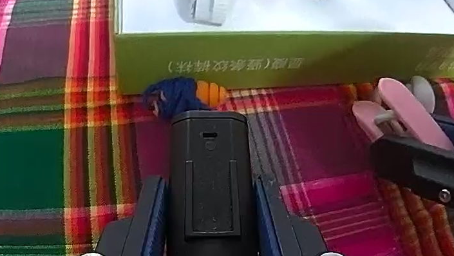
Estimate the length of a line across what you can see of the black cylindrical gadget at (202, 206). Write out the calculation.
Physical span ≈ 2.5 cm
Edges: (168, 207), (256, 205)
Span in pixels = sqrt((256 - 168)^2 + (207 - 205)^2) = 88 px
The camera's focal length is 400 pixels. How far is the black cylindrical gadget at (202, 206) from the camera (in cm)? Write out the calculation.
Depth = focal length * physical span / span in pixels = 400 * 2.5 / 88 = 11.4 cm
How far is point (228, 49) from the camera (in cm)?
15.9
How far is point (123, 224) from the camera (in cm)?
9.5
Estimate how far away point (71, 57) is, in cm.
18.5
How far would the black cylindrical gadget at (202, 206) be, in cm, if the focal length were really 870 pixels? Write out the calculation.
Depth = focal length * physical span / span in pixels = 870 * 2.5 / 88 = 24.7 cm
